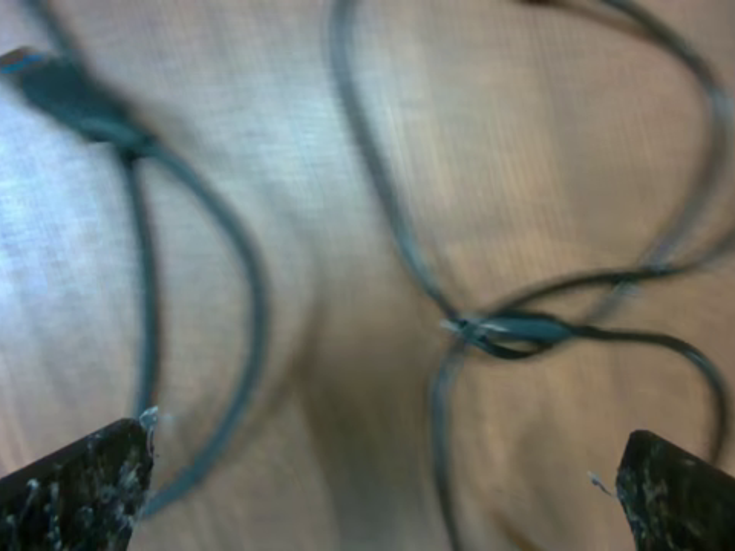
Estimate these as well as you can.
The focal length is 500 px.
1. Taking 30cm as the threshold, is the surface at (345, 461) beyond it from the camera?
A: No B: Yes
A: No
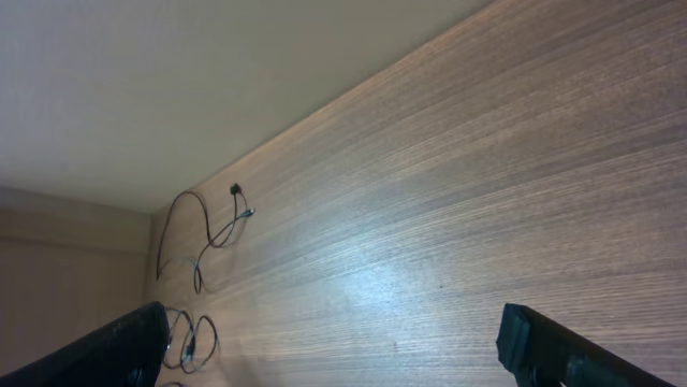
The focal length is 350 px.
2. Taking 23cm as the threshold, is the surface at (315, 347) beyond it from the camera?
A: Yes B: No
A: Yes
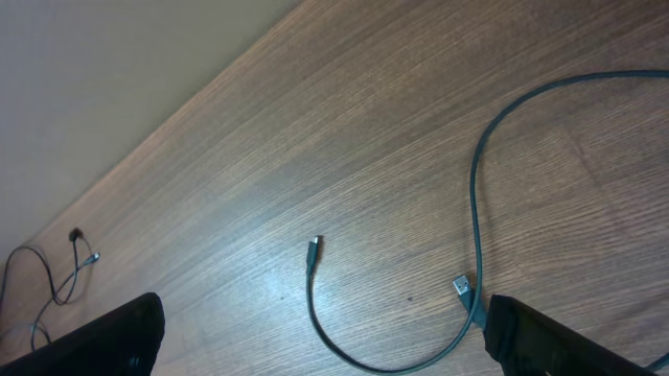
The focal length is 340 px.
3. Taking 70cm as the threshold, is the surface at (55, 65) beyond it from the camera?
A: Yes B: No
B: No
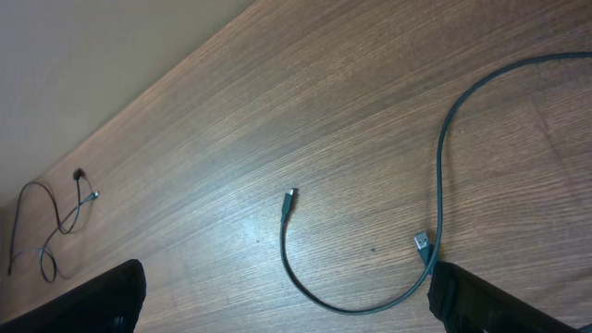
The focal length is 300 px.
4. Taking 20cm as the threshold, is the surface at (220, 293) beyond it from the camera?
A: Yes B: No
A: Yes
